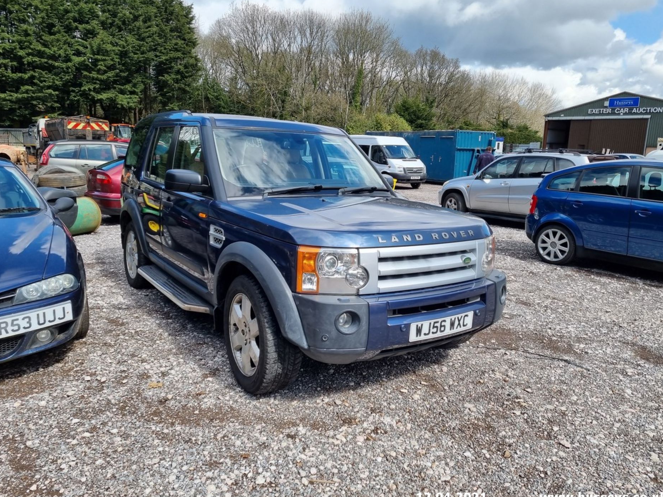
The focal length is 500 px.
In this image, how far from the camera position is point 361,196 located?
4.22 metres

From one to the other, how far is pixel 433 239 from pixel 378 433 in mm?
1276

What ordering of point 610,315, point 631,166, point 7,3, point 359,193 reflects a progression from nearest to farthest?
point 359,193
point 610,315
point 631,166
point 7,3

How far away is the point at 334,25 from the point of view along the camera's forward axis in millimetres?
44201

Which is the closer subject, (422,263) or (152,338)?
(422,263)

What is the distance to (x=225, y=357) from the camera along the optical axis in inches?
162

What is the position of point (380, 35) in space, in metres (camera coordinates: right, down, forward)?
(4.28, -18.80, 43.98)

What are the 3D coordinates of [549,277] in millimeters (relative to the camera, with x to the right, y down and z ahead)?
(3121, 413, 7155)

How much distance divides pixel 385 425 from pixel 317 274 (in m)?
1.10

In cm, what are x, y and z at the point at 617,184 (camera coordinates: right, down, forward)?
(408, -92, 715)

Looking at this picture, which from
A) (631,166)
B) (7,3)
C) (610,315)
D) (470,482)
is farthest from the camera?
(7,3)

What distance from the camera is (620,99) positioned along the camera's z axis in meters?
38.7

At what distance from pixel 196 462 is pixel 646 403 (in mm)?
3131

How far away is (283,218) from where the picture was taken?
326cm

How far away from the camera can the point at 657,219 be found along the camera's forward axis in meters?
6.53

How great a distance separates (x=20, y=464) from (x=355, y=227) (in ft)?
7.63

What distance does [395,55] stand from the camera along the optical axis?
4665 centimetres

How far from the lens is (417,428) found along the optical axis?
3203 millimetres

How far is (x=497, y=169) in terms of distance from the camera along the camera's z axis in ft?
38.7

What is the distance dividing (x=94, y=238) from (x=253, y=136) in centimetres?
621

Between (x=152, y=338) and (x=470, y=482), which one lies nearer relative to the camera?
(x=470, y=482)

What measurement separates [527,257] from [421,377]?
5349 millimetres

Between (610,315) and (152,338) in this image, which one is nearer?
(152,338)
